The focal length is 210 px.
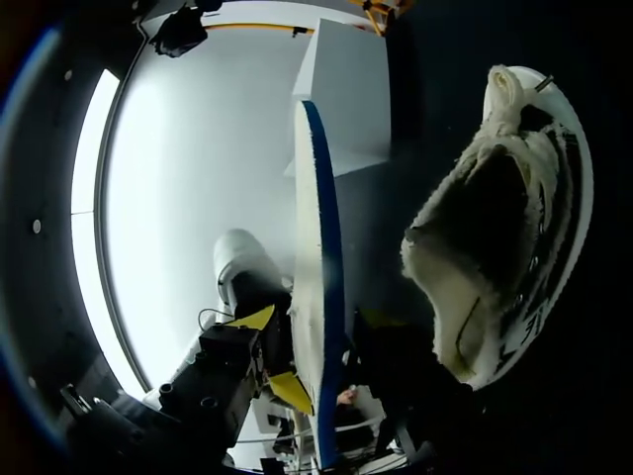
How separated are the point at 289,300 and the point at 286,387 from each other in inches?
3.90

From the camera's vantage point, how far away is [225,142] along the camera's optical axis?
4.468ft

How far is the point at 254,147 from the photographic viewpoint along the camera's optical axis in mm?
1424

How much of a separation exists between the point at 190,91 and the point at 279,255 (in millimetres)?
1605

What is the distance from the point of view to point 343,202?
0.50 meters

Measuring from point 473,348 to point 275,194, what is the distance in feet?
5.03

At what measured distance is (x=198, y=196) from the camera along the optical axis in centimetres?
139.6

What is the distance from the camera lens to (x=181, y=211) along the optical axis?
1.38 m

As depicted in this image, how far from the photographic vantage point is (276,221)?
61.85 inches

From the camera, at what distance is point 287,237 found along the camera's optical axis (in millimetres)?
1615

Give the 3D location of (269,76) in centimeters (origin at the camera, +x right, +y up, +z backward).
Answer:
(-39.3, 128.4, -130.4)

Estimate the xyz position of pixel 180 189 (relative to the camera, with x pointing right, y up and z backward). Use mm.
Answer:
(-1070, 356, -1346)

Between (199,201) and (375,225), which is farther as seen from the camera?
(199,201)

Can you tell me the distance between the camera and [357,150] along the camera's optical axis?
29.7 centimetres

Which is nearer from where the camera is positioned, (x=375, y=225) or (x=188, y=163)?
(x=375, y=225)

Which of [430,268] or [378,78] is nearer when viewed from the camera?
[430,268]

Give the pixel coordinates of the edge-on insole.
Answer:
[315,247]

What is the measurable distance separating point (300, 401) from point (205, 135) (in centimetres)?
171.8
